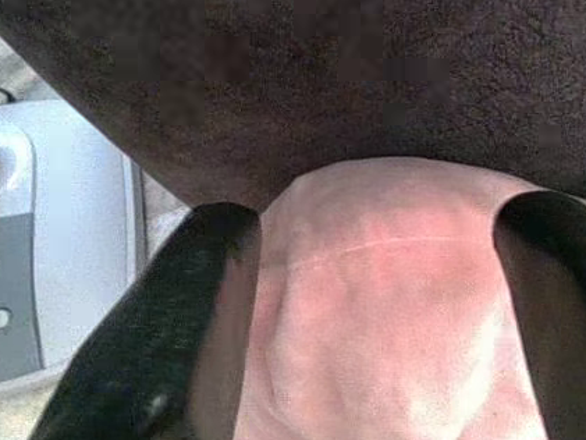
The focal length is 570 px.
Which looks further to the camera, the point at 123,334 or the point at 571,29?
the point at 571,29

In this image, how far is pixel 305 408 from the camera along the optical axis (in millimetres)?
162

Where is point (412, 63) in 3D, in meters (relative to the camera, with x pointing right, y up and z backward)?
(0.031, 0.040, -0.140)

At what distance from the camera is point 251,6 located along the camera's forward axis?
0.12 m

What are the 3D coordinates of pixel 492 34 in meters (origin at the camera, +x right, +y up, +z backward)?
(0.048, 0.045, -0.130)

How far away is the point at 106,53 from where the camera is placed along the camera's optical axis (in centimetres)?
14.4

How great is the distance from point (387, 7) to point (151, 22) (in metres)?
0.06

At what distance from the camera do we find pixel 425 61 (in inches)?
5.47

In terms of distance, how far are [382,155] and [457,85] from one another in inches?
1.54

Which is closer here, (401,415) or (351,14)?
(351,14)

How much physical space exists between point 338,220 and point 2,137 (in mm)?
417

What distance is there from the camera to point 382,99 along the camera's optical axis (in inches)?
6.02

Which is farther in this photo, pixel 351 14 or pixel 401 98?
pixel 401 98

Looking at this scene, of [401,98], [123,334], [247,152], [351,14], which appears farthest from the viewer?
[247,152]

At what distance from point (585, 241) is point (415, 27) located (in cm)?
7.3

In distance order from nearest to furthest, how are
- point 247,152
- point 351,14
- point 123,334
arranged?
point 123,334 < point 351,14 < point 247,152

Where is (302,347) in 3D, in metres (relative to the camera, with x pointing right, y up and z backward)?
(0.003, -0.033, -0.151)

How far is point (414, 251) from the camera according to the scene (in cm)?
15.4

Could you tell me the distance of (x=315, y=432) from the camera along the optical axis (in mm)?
166

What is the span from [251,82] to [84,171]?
1.170 feet

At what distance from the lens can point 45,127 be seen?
492 millimetres

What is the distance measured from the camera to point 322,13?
4.88 inches
